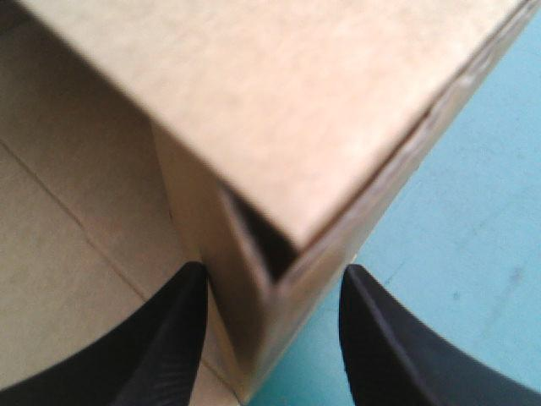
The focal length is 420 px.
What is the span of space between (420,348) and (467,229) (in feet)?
0.621

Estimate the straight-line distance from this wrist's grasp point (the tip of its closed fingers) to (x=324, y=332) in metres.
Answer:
0.111

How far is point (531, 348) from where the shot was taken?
0.721 ft

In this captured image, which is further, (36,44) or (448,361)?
(36,44)

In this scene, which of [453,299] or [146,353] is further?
[453,299]

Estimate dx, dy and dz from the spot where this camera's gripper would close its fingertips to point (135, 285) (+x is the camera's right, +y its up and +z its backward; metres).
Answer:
(-0.073, -0.023, -0.102)

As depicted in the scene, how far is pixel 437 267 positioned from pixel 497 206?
0.184 ft

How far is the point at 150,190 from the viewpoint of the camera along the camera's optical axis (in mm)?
248

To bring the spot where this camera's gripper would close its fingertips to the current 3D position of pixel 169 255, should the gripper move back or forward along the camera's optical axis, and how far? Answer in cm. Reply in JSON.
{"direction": "forward", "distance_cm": 11.0}

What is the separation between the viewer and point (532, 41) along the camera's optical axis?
1.002 feet

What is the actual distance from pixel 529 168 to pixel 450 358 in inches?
9.19

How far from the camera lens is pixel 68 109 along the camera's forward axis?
0.877 ft

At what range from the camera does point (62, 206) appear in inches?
9.53

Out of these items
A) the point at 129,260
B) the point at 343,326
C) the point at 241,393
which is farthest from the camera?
the point at 129,260

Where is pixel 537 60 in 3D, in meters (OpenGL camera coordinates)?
(0.190, 0.087, -0.299)

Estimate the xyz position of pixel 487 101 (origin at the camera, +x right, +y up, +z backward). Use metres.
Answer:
(0.146, 0.055, -0.283)

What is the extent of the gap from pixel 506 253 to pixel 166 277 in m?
0.192

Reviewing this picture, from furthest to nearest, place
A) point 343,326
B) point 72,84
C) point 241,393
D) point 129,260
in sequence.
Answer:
point 72,84, point 129,260, point 241,393, point 343,326

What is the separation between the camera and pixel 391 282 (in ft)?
0.759

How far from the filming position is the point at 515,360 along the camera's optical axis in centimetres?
21.7

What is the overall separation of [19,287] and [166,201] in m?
0.087

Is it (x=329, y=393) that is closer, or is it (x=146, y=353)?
(x=146, y=353)

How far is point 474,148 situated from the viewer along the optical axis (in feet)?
0.879

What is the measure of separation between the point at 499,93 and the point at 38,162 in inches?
11.80

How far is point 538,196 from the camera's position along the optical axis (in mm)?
256

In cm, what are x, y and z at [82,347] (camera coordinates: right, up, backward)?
(-9.4, -8.2, -21.1)

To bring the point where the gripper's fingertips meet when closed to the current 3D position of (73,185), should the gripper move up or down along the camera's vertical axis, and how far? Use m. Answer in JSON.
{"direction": "up", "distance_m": 0.031}
